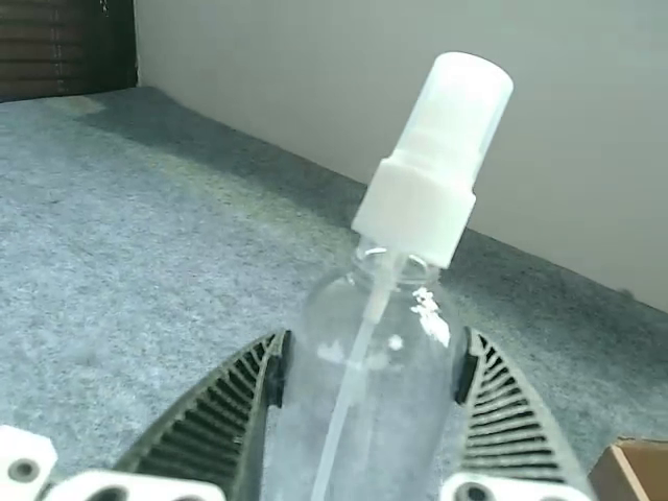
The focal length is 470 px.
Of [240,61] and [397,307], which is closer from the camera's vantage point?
[397,307]

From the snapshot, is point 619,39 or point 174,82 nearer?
point 619,39

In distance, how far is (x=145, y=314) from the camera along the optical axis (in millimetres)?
305

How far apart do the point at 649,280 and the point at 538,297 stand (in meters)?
0.103

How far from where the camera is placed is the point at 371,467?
106 mm

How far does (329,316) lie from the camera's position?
110 millimetres

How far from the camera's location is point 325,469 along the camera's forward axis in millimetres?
112

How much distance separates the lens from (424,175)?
9.6 centimetres

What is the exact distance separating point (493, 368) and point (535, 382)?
23.0cm

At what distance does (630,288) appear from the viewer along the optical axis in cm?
41.8

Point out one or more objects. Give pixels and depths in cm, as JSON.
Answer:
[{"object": "bottle", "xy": [376, 407], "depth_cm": 10.4}]

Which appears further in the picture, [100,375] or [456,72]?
[100,375]

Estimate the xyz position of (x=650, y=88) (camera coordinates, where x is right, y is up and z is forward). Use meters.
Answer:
(0.233, 0.125, 0.361)

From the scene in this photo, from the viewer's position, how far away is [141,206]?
1.374 feet

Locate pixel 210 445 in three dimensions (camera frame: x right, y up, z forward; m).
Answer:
(-0.023, -0.033, 0.081)

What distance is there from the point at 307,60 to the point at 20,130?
32.0cm

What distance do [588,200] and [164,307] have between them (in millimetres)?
357

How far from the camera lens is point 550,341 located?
0.349m
